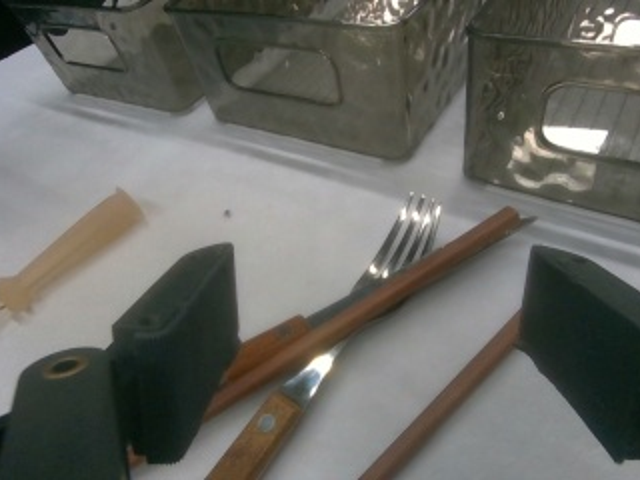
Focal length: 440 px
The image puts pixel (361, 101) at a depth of 21.9cm.
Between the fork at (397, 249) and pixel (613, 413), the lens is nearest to pixel (613, 413).
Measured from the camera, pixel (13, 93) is 41.3cm away.
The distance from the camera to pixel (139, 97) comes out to 33.4cm.
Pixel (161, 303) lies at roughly 7.4cm from the camera.
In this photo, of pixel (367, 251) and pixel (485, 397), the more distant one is pixel (367, 251).
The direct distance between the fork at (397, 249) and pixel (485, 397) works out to 7.5cm.
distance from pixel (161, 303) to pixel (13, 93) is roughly 45.0cm
